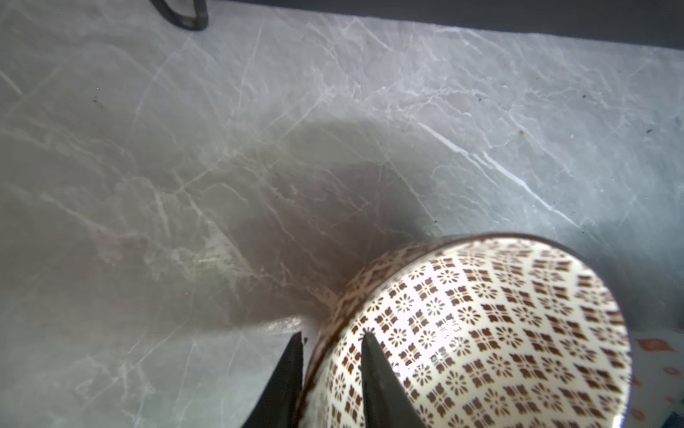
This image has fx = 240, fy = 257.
1. checking depth order, pixel 278,298 or pixel 369,345 nearer the camera?
pixel 369,345
2. How far from the camera would you say pixel 260,50 is?
10.3cm
3. Depth to pixel 366,21, please.
10.9cm
